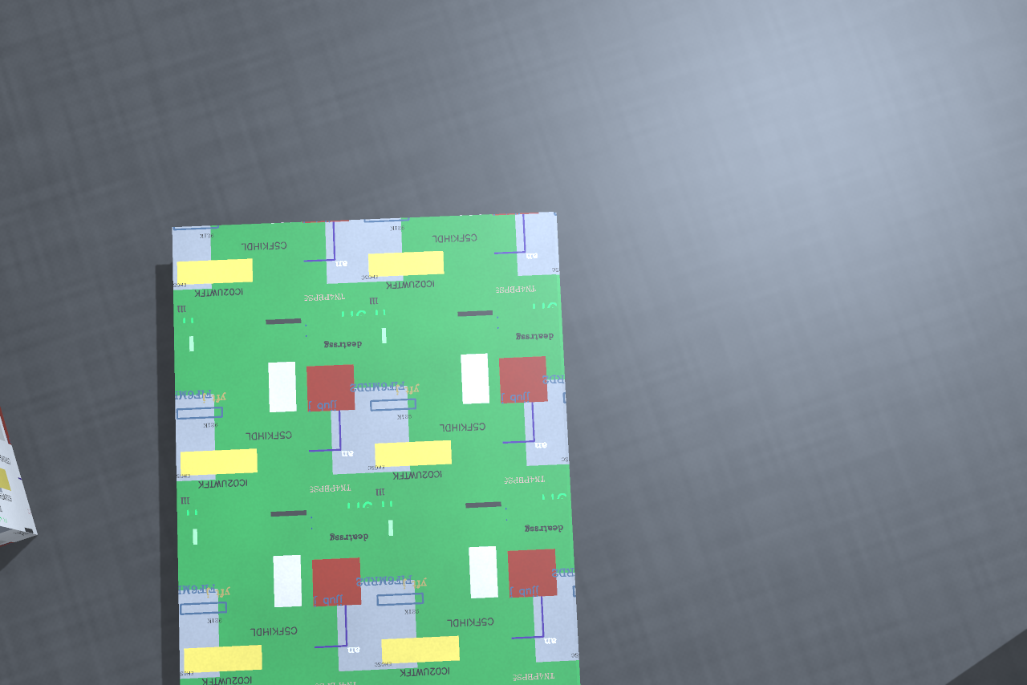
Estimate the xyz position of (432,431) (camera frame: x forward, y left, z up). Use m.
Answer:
(0.570, 0.025, -0.027)

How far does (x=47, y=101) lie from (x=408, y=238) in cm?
13.1

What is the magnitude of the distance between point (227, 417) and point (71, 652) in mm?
90

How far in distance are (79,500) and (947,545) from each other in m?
0.275

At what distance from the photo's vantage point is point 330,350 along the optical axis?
57.3 cm

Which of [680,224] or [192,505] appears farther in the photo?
[680,224]

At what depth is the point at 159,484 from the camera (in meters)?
0.589

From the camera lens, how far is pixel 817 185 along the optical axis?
1.995 ft

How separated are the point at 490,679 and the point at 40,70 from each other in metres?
0.247

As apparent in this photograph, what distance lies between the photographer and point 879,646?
58.5 centimetres

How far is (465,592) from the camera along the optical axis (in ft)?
1.846

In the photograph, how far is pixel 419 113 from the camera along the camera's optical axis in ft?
1.999

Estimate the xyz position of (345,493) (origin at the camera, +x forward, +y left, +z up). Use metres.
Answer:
(0.567, 0.051, -0.046)

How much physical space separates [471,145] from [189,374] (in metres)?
0.119

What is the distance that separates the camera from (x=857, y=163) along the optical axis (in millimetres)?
609

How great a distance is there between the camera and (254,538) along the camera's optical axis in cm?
56.4

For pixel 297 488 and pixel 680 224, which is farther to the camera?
pixel 680 224

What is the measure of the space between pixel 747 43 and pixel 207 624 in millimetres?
256

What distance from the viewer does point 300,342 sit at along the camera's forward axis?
57.4 centimetres

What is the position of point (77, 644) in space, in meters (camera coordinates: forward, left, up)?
(0.580, 0.136, -0.094)
